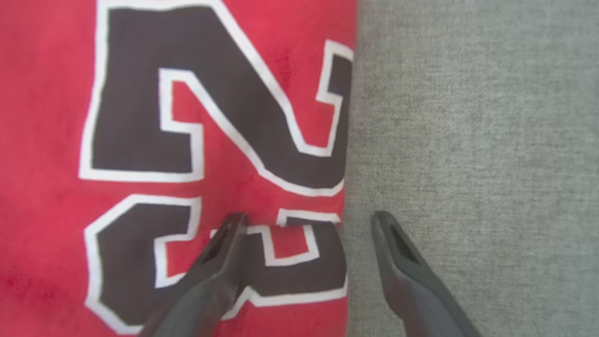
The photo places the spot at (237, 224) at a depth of 3.9 inches.
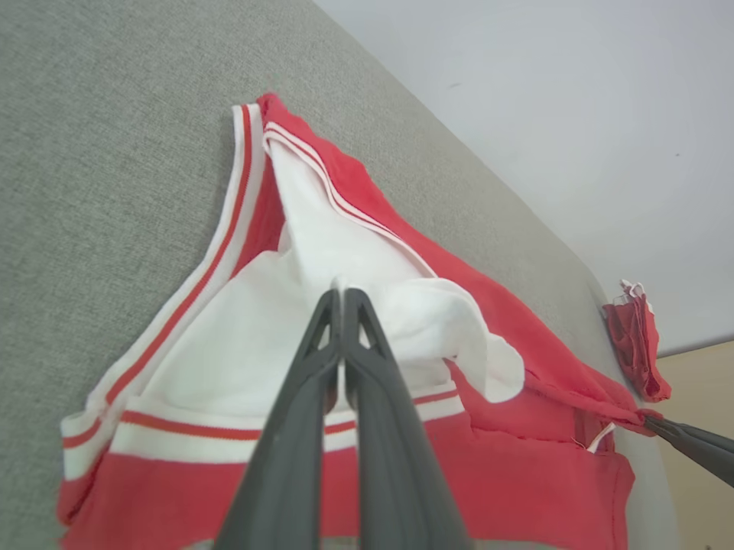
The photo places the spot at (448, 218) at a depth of 12.5 inches.
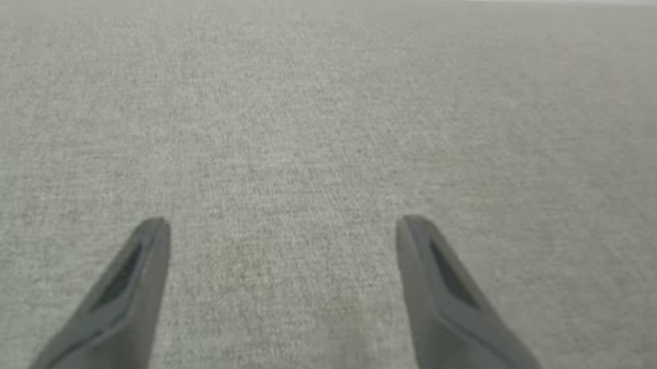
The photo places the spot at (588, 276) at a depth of 6.3 inches.
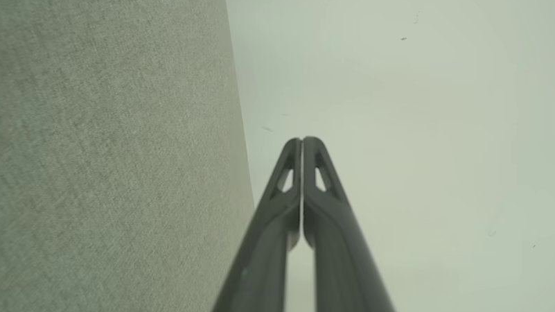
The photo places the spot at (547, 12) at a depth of 17.7 inches.
